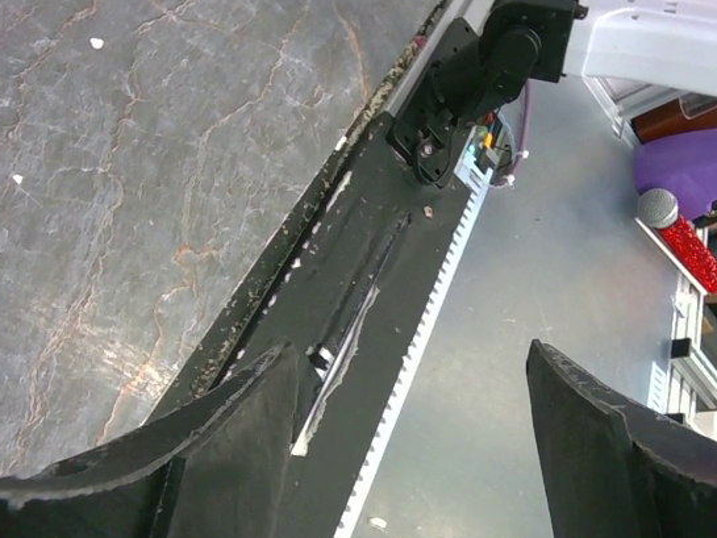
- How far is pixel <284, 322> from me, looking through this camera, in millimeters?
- around 380 millimeters
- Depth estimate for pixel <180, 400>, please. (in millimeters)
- around 331 millimeters
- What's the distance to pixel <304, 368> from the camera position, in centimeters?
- around 38.0 centimeters
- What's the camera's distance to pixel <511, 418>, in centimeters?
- around 49.1 centimeters
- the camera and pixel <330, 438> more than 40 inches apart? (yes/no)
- no
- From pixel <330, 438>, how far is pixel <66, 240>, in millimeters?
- around 195 millimeters
